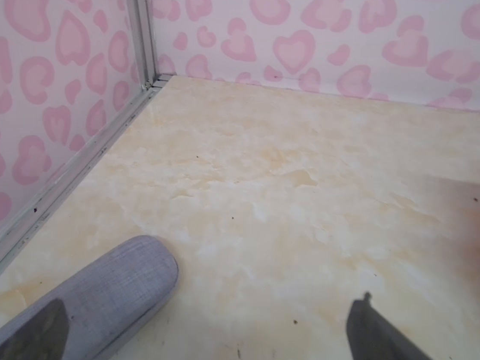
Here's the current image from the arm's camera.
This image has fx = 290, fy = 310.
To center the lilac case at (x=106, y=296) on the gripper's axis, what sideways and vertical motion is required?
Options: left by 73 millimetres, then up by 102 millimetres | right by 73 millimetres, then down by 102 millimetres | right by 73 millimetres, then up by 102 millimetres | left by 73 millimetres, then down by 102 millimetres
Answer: left by 73 millimetres, then down by 102 millimetres
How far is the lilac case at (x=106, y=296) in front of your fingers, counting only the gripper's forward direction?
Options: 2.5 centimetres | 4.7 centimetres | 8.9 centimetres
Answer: 8.9 centimetres
